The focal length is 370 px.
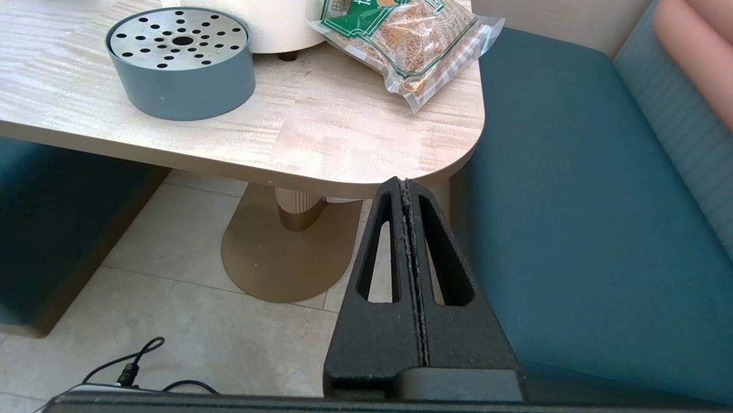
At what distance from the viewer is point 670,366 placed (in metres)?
0.565

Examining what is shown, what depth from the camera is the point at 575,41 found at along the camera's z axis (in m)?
1.238

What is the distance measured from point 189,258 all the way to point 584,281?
961 millimetres

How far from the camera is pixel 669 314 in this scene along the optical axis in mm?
618

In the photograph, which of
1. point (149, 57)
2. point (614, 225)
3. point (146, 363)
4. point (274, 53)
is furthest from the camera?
point (146, 363)

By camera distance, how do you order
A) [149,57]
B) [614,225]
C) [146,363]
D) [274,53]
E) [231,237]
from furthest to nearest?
[231,237]
[146,363]
[614,225]
[274,53]
[149,57]

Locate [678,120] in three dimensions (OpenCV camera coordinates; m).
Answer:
(0.791, -0.224, 0.930)

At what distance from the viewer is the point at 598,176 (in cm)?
81.5

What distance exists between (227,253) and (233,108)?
2.549ft

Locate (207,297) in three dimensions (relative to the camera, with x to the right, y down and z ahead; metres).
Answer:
(-0.423, 0.235, 0.969)

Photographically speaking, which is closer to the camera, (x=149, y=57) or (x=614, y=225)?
(x=149, y=57)

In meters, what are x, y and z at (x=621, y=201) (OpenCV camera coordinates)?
(0.536, -0.015, 0.774)

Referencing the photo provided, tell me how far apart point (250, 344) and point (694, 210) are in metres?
1.068

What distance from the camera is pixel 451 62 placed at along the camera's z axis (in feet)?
1.314

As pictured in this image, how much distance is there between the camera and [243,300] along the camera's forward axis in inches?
38.45

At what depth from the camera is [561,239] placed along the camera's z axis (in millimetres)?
690

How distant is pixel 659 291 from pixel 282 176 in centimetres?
69.6

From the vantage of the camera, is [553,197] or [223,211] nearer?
[553,197]

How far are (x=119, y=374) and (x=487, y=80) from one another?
46.29 inches

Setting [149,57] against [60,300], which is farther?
[60,300]

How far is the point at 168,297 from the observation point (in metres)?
0.959

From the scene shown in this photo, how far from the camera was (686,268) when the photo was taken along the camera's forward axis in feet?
2.250

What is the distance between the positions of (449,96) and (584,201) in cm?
51.3
